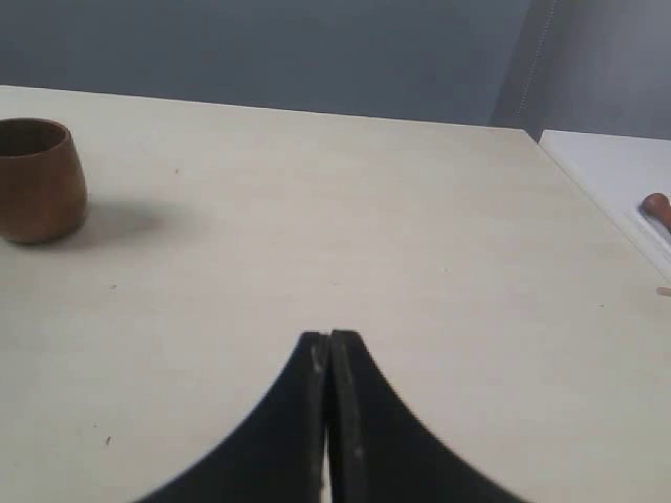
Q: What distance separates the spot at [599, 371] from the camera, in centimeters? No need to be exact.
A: roughly 36 cm
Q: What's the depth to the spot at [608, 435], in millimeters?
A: roughly 317 mm
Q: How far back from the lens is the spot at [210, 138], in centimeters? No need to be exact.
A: roughly 58 cm
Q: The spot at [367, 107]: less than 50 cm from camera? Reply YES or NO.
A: NO
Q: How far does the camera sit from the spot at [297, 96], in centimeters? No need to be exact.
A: roughly 91 cm
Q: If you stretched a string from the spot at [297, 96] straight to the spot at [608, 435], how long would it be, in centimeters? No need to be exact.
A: roughly 73 cm
